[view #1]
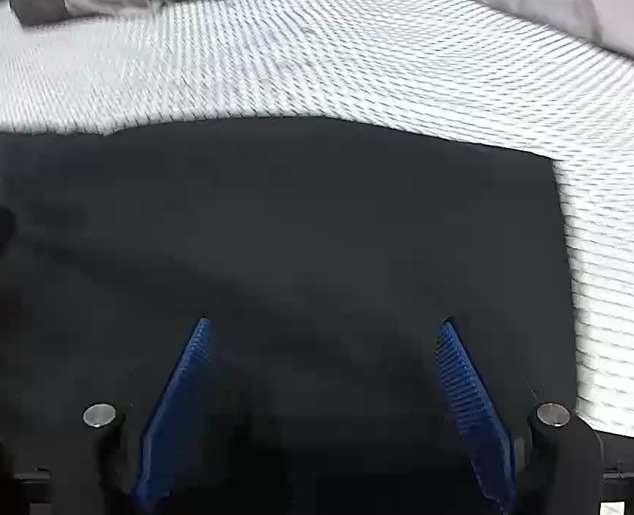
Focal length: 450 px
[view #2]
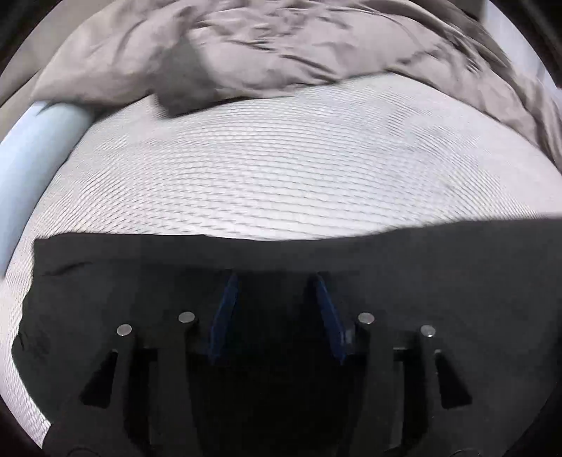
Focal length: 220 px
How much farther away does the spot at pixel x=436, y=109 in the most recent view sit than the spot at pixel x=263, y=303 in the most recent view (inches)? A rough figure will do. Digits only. 6
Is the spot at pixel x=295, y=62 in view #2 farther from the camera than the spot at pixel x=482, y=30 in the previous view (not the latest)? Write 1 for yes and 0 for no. 0
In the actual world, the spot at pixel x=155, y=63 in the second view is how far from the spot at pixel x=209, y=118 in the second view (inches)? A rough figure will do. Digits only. 10
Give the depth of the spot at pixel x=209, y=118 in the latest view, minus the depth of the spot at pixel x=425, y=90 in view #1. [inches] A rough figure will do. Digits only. -2
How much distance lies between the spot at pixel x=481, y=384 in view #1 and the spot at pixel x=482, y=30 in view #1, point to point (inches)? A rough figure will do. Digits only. 16
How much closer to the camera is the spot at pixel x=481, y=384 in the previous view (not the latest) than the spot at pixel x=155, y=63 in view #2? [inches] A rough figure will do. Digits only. 9
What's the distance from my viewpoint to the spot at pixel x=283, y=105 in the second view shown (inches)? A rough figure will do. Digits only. 11
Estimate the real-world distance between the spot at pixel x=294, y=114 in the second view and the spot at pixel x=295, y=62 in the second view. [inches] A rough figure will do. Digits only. 6
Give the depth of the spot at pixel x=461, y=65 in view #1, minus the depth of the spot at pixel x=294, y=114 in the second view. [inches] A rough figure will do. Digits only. 3
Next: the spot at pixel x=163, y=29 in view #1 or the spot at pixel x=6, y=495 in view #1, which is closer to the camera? spot at pixel x=6, y=495 in view #1
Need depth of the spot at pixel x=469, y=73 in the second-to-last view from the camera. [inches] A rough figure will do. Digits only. 13
